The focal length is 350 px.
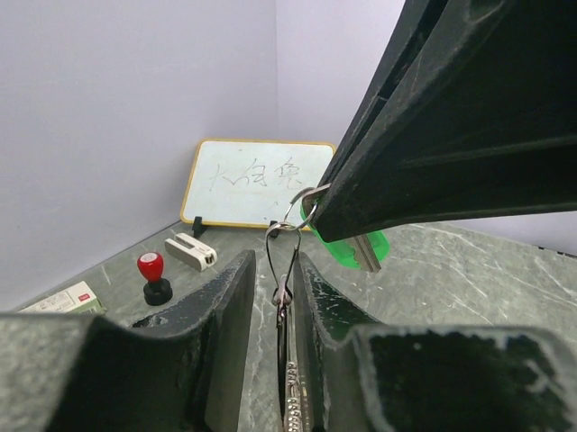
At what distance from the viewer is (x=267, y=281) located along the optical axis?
57.0cm

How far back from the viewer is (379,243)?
13.9cm

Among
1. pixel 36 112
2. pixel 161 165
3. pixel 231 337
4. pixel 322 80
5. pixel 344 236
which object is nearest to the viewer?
pixel 231 337

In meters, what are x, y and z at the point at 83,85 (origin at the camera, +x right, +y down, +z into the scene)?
(-0.318, -0.208, 0.544)

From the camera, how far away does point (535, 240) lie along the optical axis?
2.251 feet

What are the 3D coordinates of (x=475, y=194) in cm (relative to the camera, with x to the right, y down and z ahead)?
(5.5, -0.7, 10.3)

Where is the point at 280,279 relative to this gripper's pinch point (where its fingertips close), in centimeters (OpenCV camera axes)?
(-1.2, 8.0, 42.1)

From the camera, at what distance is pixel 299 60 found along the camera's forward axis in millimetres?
828

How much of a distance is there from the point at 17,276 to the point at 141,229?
8.65 inches

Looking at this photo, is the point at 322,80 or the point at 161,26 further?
the point at 322,80

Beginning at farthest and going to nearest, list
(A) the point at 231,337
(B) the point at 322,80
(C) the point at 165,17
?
1. (B) the point at 322,80
2. (C) the point at 165,17
3. (A) the point at 231,337

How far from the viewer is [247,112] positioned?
844 millimetres

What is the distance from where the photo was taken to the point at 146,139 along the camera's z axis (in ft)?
2.164

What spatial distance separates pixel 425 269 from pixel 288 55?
1.919 ft

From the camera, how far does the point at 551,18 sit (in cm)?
6.6

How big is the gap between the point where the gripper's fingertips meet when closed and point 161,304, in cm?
43.5

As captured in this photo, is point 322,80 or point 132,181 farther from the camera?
point 322,80

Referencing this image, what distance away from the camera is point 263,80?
2.796ft

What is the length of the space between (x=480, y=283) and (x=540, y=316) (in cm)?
8.8

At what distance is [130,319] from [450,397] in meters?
0.543

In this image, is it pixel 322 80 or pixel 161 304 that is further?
pixel 322 80

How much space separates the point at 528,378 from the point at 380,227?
87mm

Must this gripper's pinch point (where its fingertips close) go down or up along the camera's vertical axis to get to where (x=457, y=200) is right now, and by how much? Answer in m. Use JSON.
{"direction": "up", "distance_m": 0.024}

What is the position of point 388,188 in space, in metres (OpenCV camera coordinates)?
(0.030, -0.009, 0.105)

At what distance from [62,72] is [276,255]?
43.7 centimetres

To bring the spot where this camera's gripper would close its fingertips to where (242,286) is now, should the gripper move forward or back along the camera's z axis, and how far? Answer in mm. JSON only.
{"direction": "back", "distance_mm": 44}

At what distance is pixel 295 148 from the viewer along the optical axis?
0.756 metres
